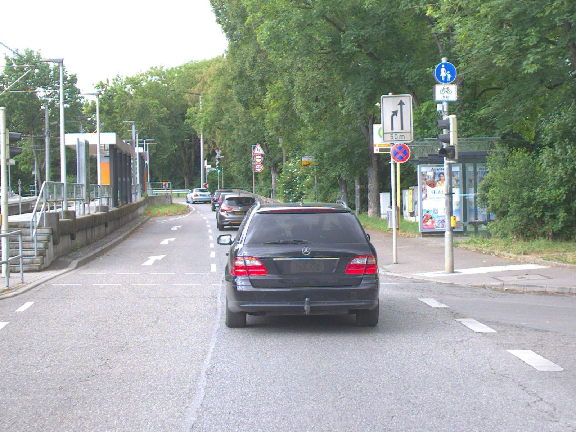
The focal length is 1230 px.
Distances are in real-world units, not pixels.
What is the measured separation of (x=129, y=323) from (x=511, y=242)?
17271mm

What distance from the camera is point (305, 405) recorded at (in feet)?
29.8

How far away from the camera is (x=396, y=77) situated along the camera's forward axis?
40.8 metres

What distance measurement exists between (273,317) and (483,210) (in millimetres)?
22389

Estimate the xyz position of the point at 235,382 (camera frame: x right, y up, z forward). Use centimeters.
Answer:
(-43, -136, 1012)

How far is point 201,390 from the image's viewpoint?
385 inches

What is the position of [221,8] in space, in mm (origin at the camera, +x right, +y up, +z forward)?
(-2804, 8651, 51885)

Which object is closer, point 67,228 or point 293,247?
point 293,247

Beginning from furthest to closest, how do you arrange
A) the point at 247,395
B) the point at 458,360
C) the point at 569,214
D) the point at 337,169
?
the point at 337,169 > the point at 569,214 > the point at 458,360 > the point at 247,395

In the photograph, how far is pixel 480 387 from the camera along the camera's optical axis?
393 inches

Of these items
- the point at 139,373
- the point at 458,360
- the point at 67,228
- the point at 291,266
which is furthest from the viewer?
the point at 67,228

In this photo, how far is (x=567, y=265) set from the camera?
937 inches

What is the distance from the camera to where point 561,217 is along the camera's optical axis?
29627 millimetres

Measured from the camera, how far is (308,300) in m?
13.0

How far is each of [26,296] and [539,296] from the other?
7.95 metres

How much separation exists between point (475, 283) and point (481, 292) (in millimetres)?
1503

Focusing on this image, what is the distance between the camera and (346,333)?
46.3 feet

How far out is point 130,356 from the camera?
462 inches

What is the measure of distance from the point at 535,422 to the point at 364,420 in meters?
1.15

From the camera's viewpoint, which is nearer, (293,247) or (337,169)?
(293,247)

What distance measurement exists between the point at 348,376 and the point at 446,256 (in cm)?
1803

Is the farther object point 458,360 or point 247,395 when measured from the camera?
point 458,360

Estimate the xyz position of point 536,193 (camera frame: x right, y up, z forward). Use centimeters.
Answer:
(594, 53, 2937)
